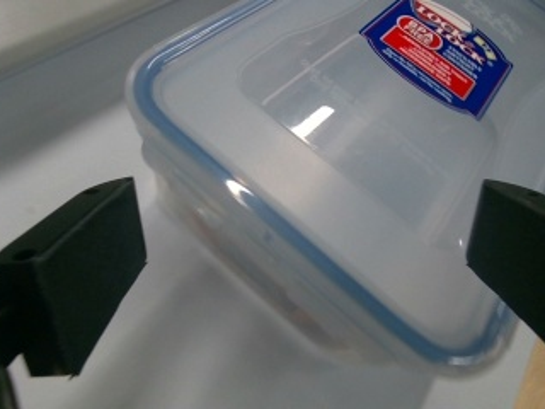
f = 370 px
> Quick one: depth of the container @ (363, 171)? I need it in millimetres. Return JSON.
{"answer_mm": 110}
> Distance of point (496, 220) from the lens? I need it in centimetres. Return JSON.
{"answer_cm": 8.1}
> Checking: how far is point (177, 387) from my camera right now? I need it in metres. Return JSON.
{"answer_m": 0.130}
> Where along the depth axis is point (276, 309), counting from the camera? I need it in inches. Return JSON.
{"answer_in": 5.9}
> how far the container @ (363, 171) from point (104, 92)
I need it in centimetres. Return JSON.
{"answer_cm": 13.4}
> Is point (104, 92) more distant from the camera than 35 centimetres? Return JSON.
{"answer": false}
